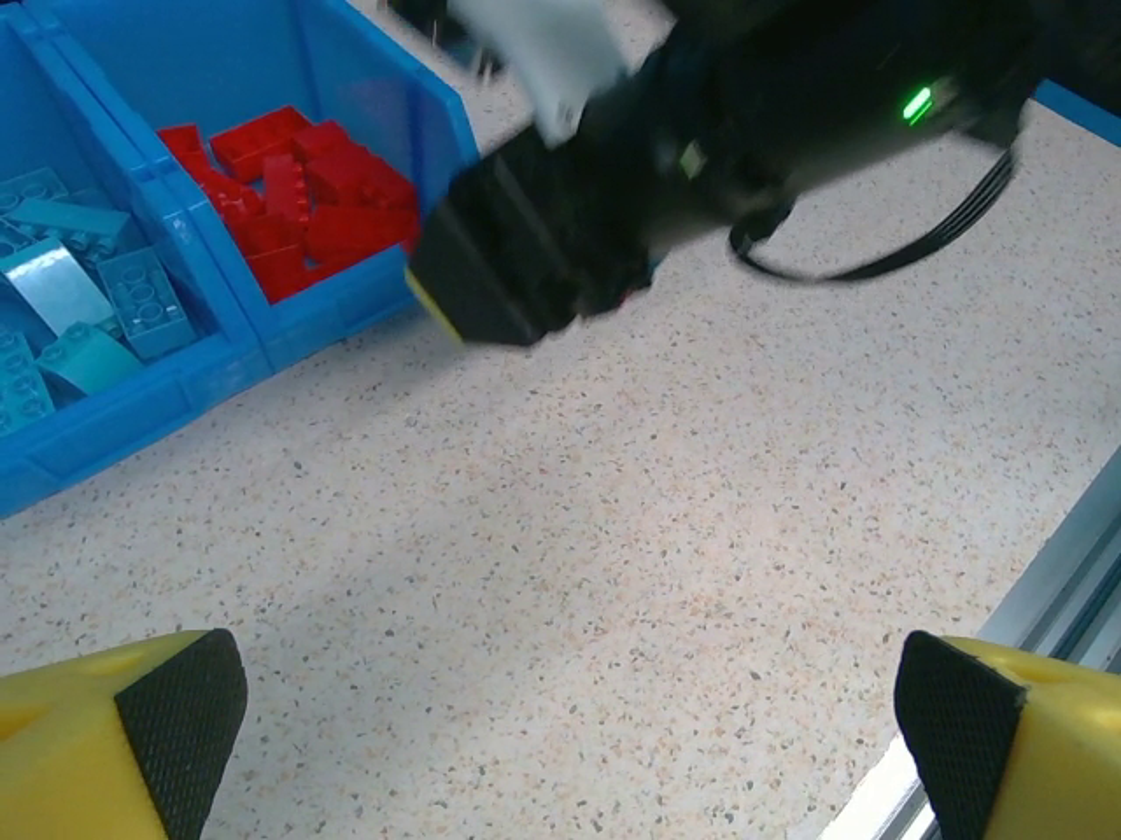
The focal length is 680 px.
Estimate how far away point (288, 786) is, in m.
0.285
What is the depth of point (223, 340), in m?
0.334
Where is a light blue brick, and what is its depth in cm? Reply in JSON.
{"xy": [153, 319], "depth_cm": 37.1}
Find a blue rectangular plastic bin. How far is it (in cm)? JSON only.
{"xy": [56, 126], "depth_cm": 40.9}
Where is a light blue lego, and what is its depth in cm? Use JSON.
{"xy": [88, 359], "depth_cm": 35.3}
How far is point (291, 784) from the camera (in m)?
0.285
